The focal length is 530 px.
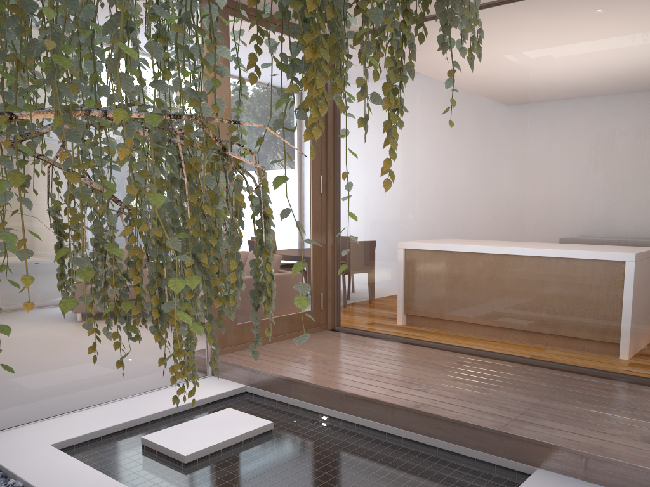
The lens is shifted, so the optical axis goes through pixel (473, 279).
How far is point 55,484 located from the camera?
2.27m

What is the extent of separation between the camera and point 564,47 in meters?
3.40

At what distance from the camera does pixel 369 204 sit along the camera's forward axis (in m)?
4.37

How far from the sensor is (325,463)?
8.52 feet

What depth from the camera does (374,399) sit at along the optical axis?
9.76ft

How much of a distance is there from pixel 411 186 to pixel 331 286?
1.18 metres

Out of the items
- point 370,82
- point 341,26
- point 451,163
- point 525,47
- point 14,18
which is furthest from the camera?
point 370,82

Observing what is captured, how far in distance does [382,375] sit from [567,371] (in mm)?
1227

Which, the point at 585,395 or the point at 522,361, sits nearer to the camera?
the point at 585,395

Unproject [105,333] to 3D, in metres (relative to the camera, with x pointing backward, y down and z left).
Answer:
(-1.58, 0.16, 1.09)

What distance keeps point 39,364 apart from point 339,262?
217 cm

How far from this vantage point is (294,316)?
14.3ft

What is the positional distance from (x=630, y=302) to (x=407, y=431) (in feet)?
5.08

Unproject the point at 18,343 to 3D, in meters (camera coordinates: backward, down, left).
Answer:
(-2.83, 0.34, 2.41)

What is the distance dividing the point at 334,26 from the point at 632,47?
2.68 metres

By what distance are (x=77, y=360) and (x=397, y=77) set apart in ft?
10.1

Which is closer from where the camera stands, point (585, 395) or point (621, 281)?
point (585, 395)

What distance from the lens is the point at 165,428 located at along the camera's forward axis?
2995 mm

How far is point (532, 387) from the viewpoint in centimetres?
320

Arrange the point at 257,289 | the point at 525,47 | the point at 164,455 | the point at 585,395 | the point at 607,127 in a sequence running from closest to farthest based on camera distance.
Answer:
the point at 257,289, the point at 164,455, the point at 585,395, the point at 607,127, the point at 525,47

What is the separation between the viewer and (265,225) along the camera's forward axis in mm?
1194

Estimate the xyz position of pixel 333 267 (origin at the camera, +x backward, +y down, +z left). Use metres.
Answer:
(-4.63, -0.11, 1.23)

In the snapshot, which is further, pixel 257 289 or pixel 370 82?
pixel 370 82
